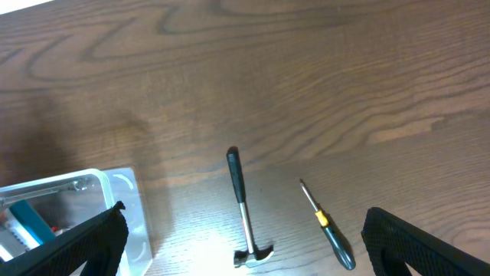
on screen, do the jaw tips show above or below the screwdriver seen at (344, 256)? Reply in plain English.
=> In the image, the jaw tips are above the screwdriver seen at (344, 256).
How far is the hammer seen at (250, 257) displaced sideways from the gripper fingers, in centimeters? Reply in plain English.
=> To line the gripper up with the hammer seen at (250, 257), it needs to move 1.1cm right.
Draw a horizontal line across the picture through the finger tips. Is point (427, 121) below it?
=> No.
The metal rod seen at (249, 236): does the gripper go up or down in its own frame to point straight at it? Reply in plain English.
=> To aim directly at the metal rod seen at (249, 236), the end effector must shift, in its own frame, down.
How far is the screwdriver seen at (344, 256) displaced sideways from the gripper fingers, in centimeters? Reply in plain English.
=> To line the gripper up with the screwdriver seen at (344, 256), it needs to move 15.3cm right.
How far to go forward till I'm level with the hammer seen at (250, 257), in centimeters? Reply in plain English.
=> The remaining forward travel before the fingers are even with the hammer seen at (250, 257) is 20.4cm.
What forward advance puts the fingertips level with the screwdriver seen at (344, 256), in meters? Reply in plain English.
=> The forward distance from the fingertips along the gripper's axis to the screwdriver seen at (344, 256) is 0.194m.
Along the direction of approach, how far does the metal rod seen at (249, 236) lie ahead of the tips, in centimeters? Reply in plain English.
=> The metal rod seen at (249, 236) lies ahead of the gripper tips, along the gripper axis, by 22.2cm.
